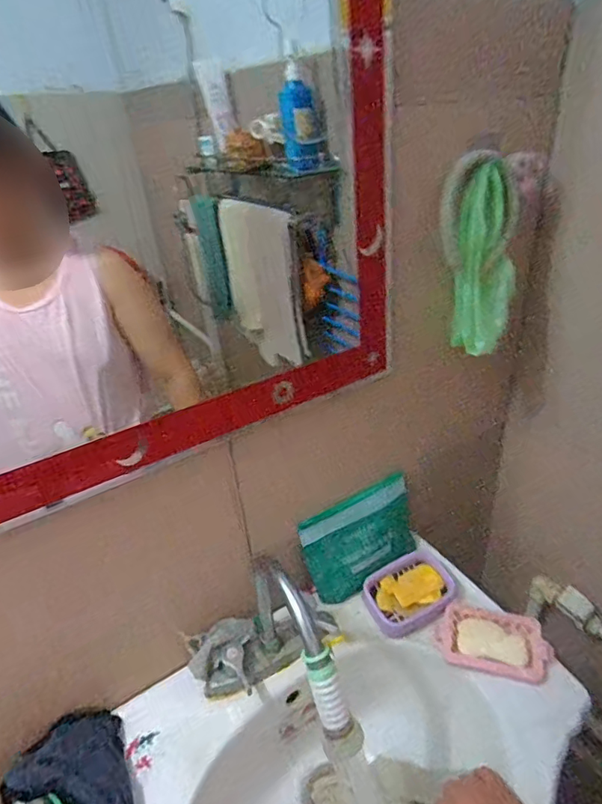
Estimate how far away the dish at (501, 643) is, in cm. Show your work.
Edges: (435, 629), (554, 658)
Actual size ≈ 16.8 cm
Size in pixels = √((554 − 435)² + (658 − 629)²) = 122 px
Focal length ≈ 500 px
Depth = focal length × actual size / size in pixels = 500 × 16.8 / 122 = 68.9 cm
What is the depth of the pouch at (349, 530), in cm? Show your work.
Edges: (305, 568), (410, 512)
Actual size ≈ 17.9 cm
Size in pixels = √((410 − 305)² + (568 − 512)²) = 119 px
Depth = focal length × actual size / size in pixels = 500 × 17.9 / 119 = 75.2 cm
